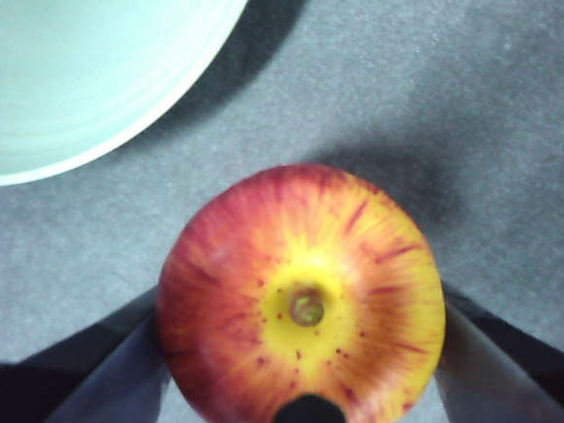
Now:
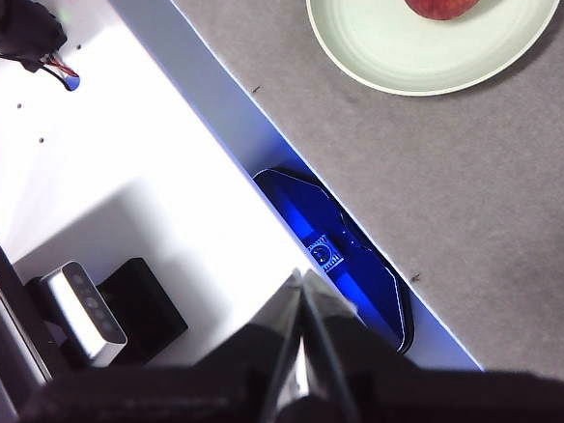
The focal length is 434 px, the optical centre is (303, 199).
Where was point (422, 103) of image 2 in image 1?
[82, 174]
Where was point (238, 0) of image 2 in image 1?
out of view
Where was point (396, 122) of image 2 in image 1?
[40, 224]
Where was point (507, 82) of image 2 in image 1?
[243, 96]
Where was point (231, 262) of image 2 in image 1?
out of view
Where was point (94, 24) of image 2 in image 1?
out of view
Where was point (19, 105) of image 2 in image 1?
out of view
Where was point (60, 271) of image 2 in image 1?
out of view
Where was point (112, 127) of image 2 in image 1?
out of view
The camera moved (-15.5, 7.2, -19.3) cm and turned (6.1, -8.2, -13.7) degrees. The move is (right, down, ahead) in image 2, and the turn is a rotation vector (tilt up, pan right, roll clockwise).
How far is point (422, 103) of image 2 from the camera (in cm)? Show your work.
Match in image 1: (82, 174)
Lens distortion: small
With the camera's turn undone = (82, 174) rotated by (-6.1, 8.2, 13.7) degrees = (162, 179)
Disparity in x = 162 − 422 = -260 px
Pixels from centre = 162 − 303 = -141 px
Depth = (focal length × move right − pixels from centre × move ahead) ÷ disparity = (434 × (-15.5) − (-141) × (-19.3)) ÷ (-260) = (-6727 − 2721.3) ÷ (-260) = -9448.3 ÷ (-260) = 36.3 cm
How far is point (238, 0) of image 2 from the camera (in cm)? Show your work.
Match in image 1: out of view, so can't triangulate
Depth ≈ 41.6 cm
